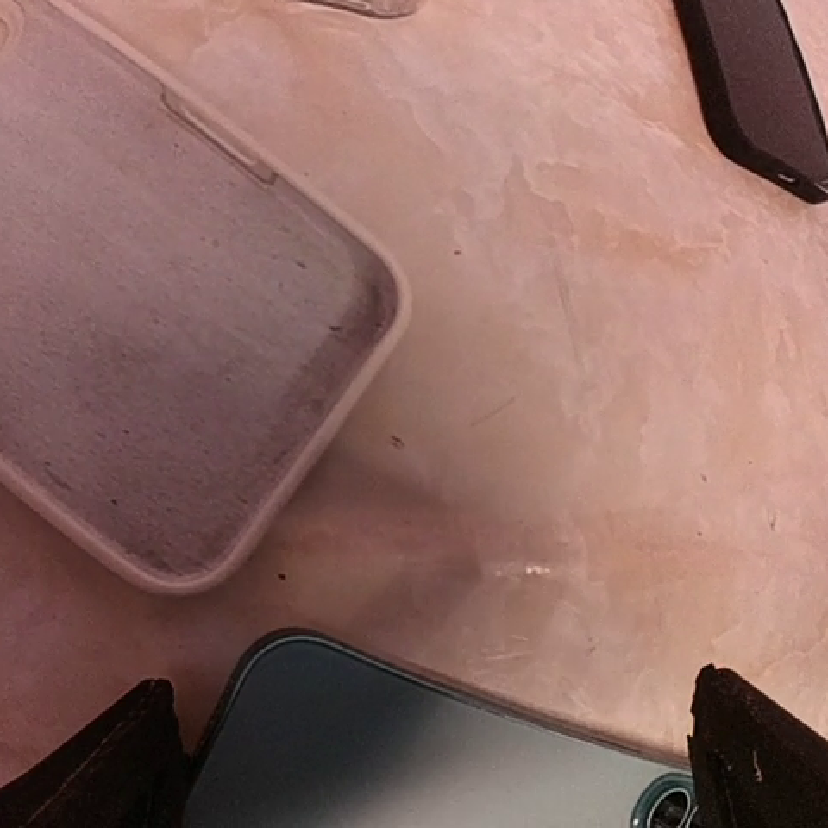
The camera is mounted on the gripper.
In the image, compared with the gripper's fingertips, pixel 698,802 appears lower.
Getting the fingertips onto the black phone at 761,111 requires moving 12 cm right, 11 cm up and 15 cm forward.
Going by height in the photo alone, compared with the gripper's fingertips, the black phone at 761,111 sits higher.
